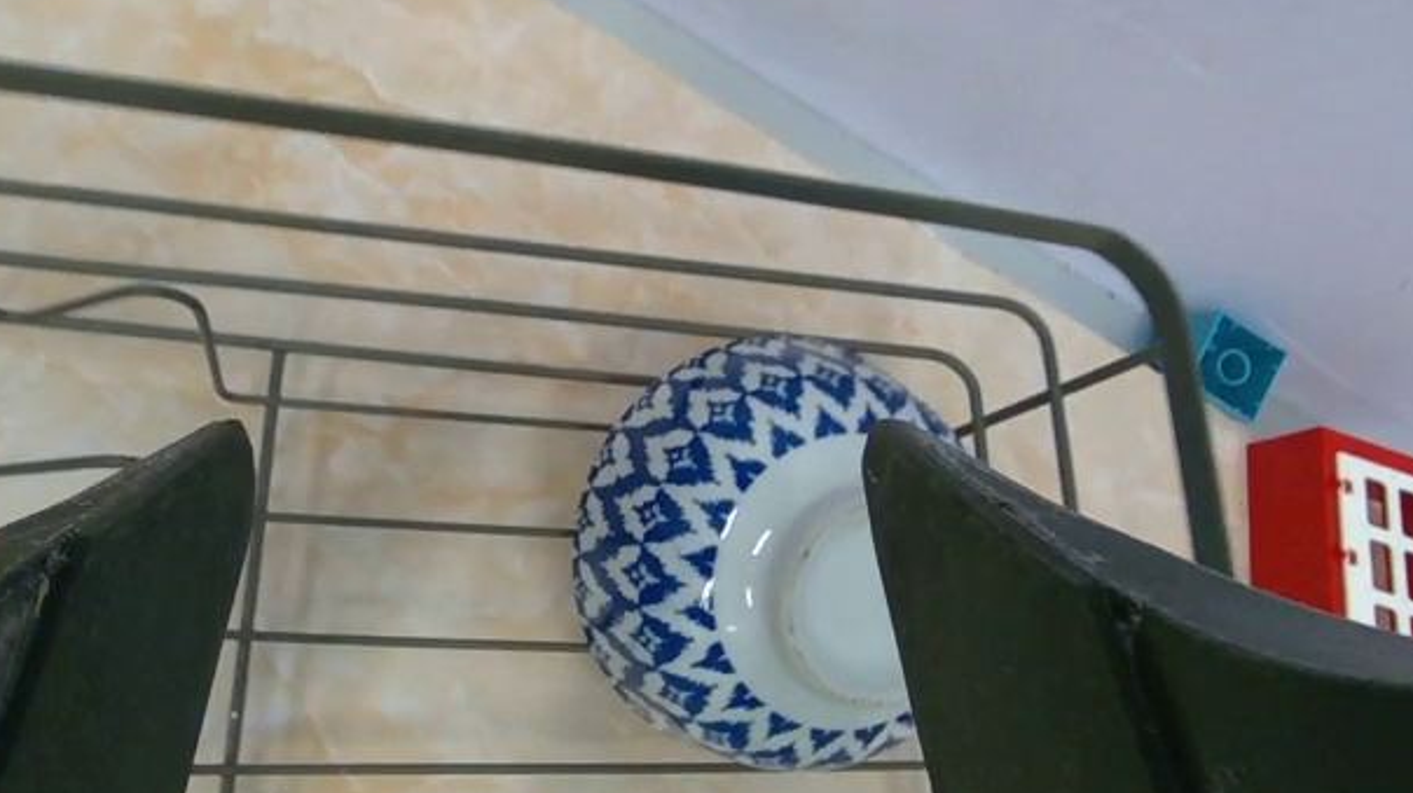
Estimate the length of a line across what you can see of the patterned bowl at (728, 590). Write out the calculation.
Real size: about 10.3 cm
Opposite edges: (729, 757), (778, 338)
Size in pixels = sqrt((778 - 729)^2 + (757 - 338)^2) = 422 px
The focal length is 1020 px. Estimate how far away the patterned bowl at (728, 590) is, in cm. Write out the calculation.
Depth = focal length * real size / size in pixels = 1020 * 10.3 / 422 = 24.9 cm
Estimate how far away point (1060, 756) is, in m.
0.091
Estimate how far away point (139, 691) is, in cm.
10.8
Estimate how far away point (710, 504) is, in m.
0.235
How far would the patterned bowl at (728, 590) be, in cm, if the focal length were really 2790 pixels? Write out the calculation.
Depth = focal length * real size / size in pixels = 2790 * 10.3 / 422 = 68.1 cm
